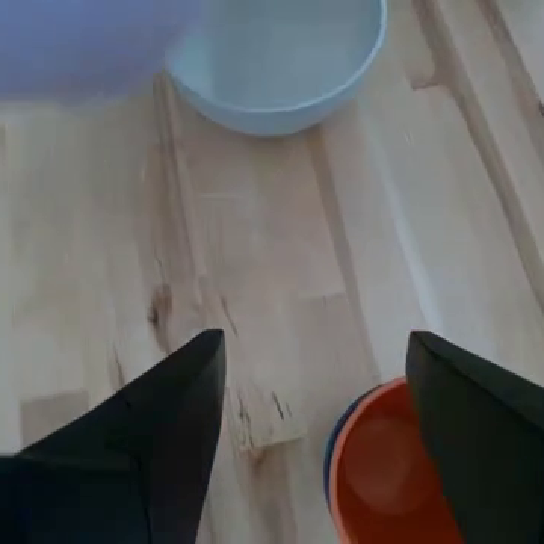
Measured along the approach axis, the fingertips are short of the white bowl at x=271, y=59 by 31.5 centimeters.
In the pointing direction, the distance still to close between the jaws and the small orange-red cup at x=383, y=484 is 11.1 centimeters.
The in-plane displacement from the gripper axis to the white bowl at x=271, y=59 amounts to 1.1 centimeters to the left and 7.8 centimeters up.
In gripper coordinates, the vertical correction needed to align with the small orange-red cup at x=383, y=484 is 14.3 centimeters down.
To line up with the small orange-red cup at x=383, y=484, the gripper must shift right.
